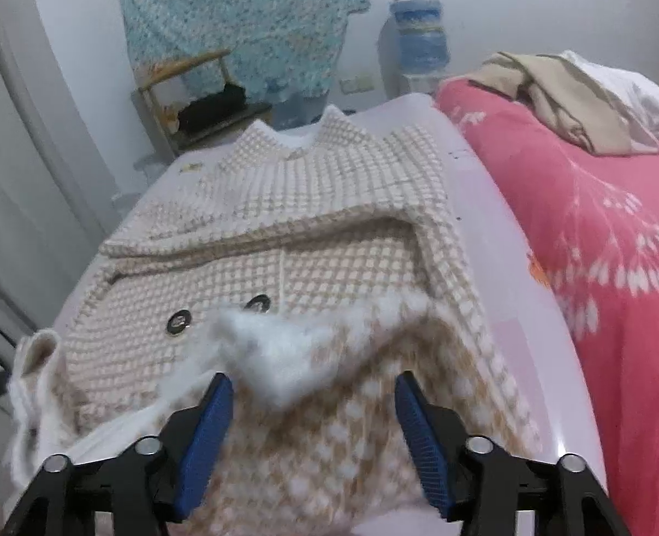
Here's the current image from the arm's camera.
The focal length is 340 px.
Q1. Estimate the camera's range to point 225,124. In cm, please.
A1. 116.2cm

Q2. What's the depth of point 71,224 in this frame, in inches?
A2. 50.1in

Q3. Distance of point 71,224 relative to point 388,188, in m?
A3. 1.615m

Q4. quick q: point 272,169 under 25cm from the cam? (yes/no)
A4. No

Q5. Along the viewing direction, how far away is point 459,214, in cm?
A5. 28.8cm

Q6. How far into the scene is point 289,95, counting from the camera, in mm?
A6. 1622mm

